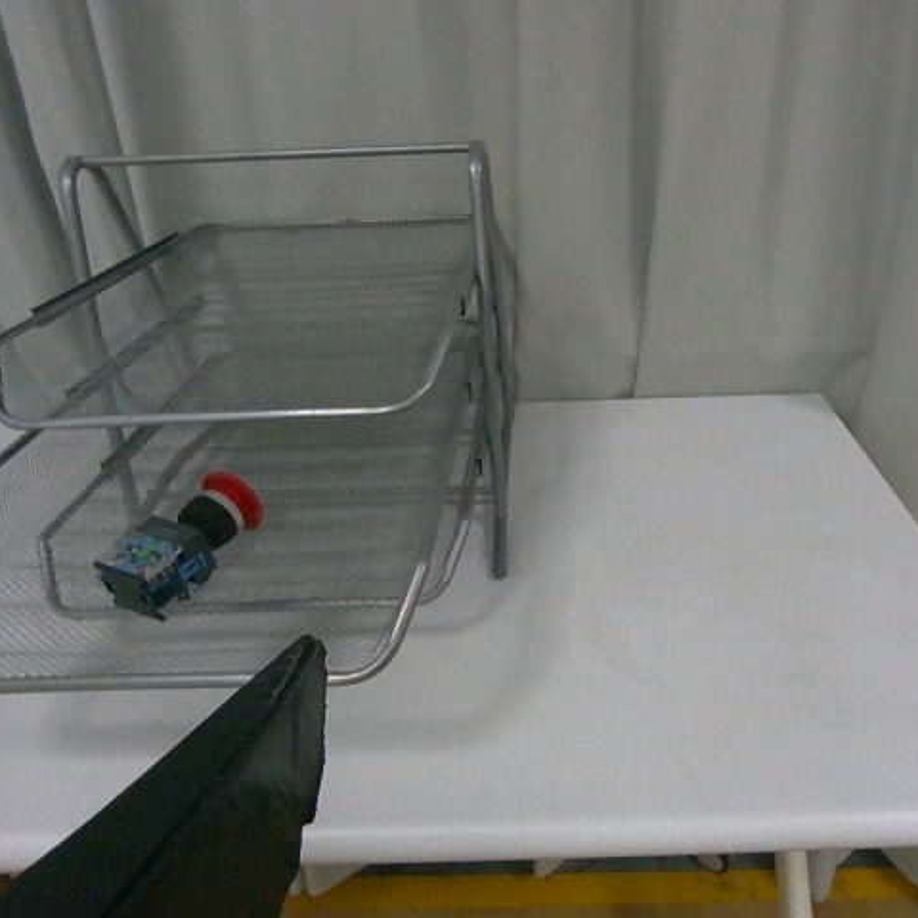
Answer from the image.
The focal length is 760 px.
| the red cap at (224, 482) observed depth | 40 centimetres. |
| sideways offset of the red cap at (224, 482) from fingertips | Left 18 centimetres. |
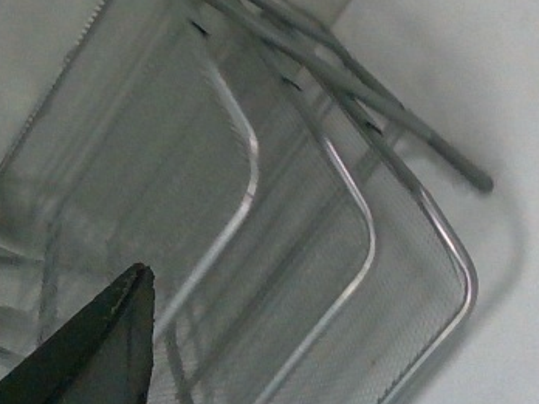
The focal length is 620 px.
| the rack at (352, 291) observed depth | 27 centimetres. |
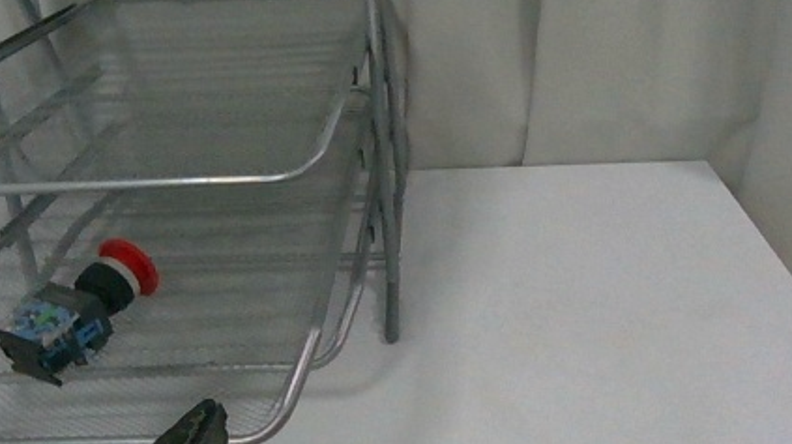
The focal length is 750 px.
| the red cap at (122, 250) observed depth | 40 centimetres. |
